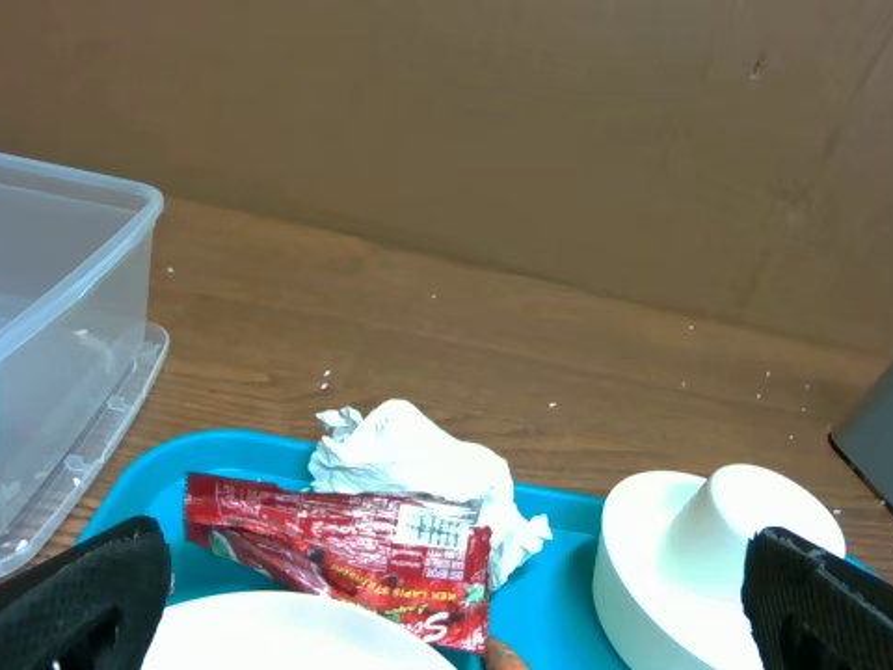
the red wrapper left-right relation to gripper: left
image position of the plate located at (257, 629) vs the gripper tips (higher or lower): lower
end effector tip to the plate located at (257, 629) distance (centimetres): 17
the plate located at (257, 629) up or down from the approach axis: down
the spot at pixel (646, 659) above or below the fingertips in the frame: below
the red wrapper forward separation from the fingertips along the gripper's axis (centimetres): 12
